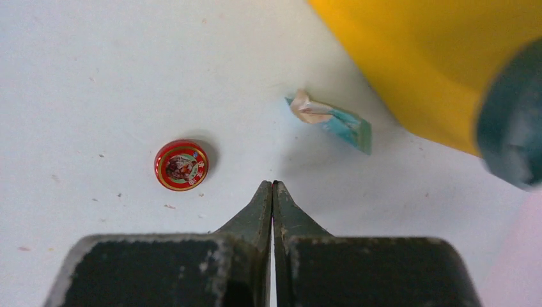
[request] After a pan to centre the red tin at pixel (181, 165) that stops halfway, on which side of centre does the red tin at pixel (181, 165) remain, left or right?
[reply] left
[request] Say someone nudges the red tin at pixel (181, 165) straight toward the middle of the picture. Would it slide left or right?
[reply] right
